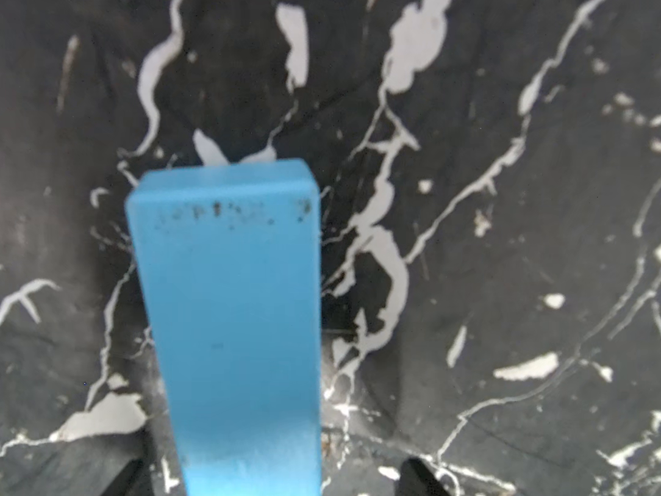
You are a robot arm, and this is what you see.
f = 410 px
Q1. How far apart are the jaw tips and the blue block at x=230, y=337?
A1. 4.8 centimetres

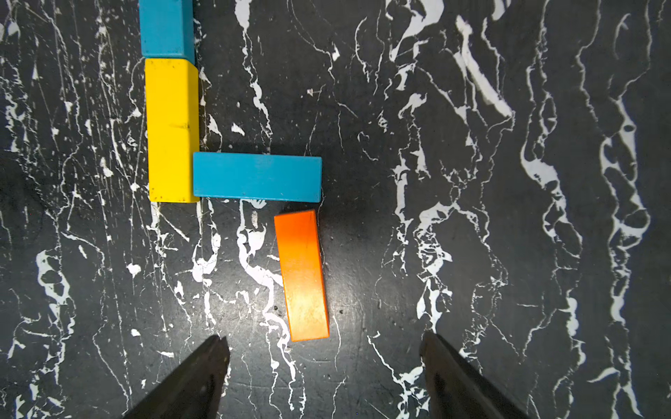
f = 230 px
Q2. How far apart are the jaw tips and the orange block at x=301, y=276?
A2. 7.7 centimetres

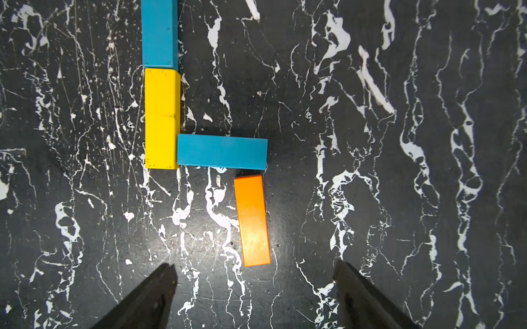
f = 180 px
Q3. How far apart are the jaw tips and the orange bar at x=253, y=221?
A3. 9.7 centimetres

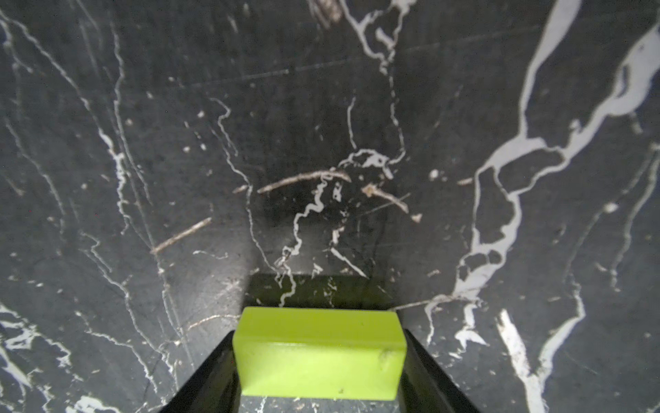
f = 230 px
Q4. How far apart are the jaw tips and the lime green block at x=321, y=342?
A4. 1.7 centimetres

